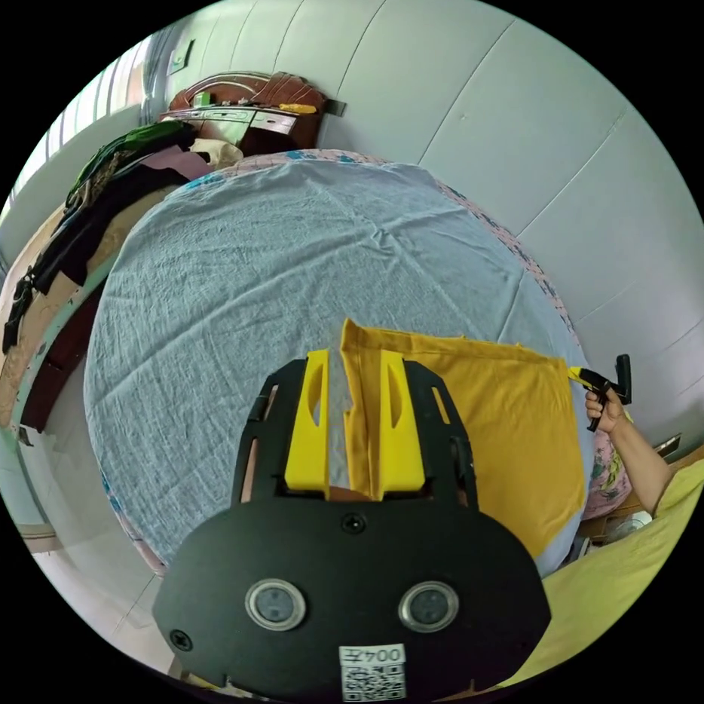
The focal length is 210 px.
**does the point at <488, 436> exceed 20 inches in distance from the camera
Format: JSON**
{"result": false}

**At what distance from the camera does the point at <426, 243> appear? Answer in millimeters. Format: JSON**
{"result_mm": 385}

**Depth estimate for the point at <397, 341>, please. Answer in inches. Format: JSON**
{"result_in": 9.7}

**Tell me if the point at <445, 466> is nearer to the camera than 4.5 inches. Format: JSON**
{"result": true}

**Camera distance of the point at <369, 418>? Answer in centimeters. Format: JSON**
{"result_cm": 19.3}

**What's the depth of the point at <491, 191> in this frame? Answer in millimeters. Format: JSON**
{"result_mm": 662}

